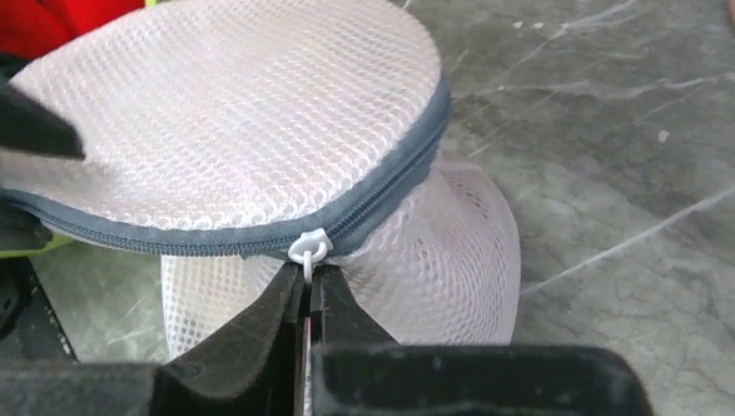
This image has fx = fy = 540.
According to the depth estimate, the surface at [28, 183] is six inches from the camera.
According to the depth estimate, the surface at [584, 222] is ten inches from the camera.
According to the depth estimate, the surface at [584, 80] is eleven inches from the camera.
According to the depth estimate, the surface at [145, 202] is six inches from the camera.
